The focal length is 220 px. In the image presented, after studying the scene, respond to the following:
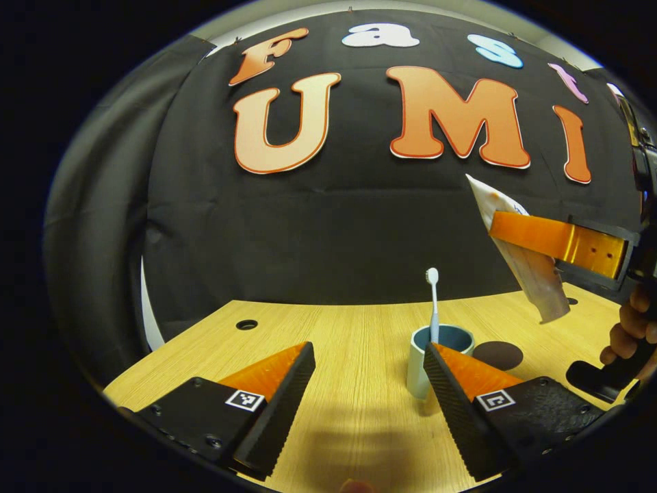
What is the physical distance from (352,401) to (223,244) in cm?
55.7

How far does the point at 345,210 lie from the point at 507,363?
50.2cm

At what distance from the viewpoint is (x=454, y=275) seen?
501mm

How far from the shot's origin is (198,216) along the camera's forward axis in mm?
580

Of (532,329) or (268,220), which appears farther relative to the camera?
(268,220)

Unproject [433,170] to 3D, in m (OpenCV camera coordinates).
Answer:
(0.239, -0.207, 0.441)

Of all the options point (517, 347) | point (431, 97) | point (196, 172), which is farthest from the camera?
point (196, 172)

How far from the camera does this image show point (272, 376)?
9.6 cm

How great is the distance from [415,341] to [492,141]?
0.547 m

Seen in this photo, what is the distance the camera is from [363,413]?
0.690 feet

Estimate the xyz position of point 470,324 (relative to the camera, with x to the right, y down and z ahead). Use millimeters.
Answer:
(313, 203, 387)

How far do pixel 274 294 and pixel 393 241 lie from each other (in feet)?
1.240

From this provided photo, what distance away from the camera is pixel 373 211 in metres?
0.499

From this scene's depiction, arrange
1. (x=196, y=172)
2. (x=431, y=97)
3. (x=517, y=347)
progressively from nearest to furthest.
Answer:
(x=517, y=347)
(x=431, y=97)
(x=196, y=172)

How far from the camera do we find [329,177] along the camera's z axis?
0.495 metres

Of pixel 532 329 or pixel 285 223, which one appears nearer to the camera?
pixel 532 329

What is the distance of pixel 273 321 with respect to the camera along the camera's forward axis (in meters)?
0.515

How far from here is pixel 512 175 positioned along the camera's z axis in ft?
1.273

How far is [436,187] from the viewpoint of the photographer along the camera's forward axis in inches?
17.79

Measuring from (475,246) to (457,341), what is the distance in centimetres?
34.0

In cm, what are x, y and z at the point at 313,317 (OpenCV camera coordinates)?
(-4.2, 20.3, 52.9)

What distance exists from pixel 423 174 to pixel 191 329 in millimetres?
731
